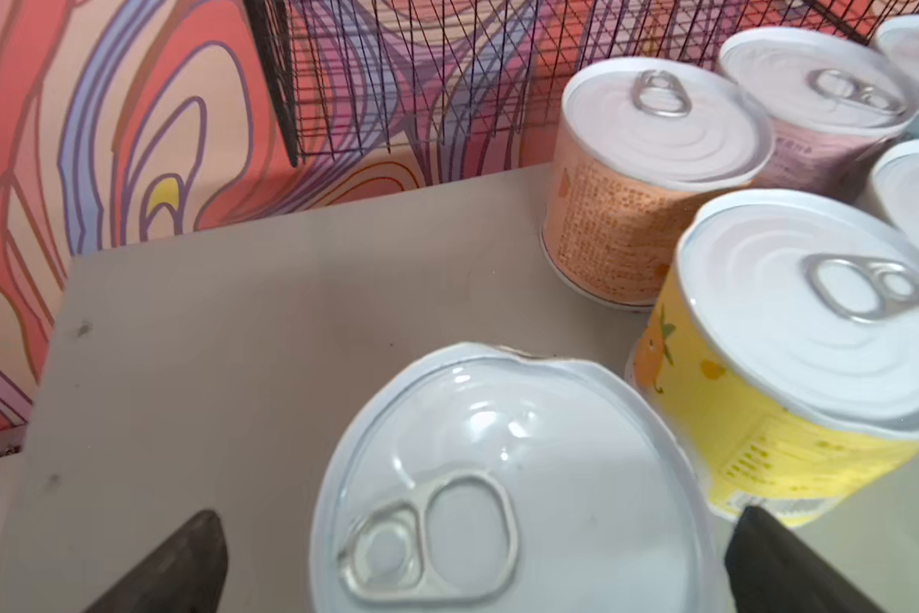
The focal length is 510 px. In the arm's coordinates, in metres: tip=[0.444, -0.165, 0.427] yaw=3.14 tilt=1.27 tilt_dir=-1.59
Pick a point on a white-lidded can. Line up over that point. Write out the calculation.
White-lidded can: pixel (839, 98)
Where the gripper would land: (471, 547)
Gap right in the picture ≈ 0.144 m
Gap up in the picture ≈ 0.146 m
Picture right, in the arm's axes = (cos(yaw), sin(yaw)) = (cos(3.14), sin(3.14)) = (-1.000, 0.002)
Picture up, in the arm's axes = (-sin(yaw), cos(yaw)) = (-0.002, -1.000)
Move = gap right * picture right + gap up * picture up = 0.144 * (-1.000, 0.002) + 0.146 * (-0.002, -1.000) = (-0.144, -0.146) m
Target = tip + move = (0.444, -0.165) + (-0.144, -0.146) = (0.300, -0.311) m
Length of the move = sqrt((-0.144)^2 + (-0.146)^2) = 0.205 m
Already lined up (within 0.02 m)? 0.205 >= 0.02, so no
